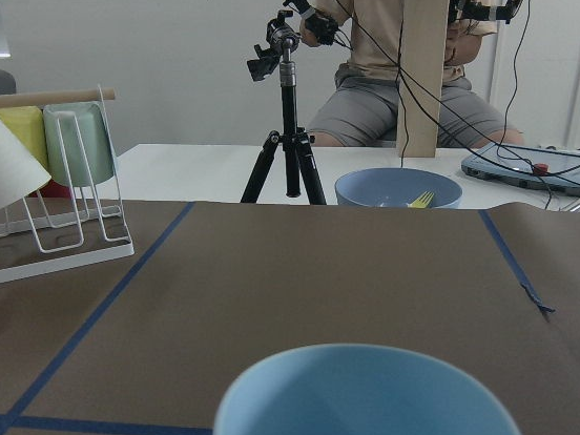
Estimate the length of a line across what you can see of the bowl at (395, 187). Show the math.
Actual size ≈ 19.6 cm
Edges: (335, 186), (460, 188)
Apparent size = √((460 − 335)² + (188 − 186)²) = 125 px
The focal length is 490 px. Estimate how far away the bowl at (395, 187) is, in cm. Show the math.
Distance = focal length × actual size / apparent size = 490 × 19.6 / 125 = 76.8 cm
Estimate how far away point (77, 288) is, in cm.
48.2
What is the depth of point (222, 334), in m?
0.414
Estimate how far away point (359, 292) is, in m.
0.473
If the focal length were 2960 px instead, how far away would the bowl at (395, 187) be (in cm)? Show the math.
Distance = focal length × actual size / apparent size = 2960 × 19.6 / 125 = 464.1 cm
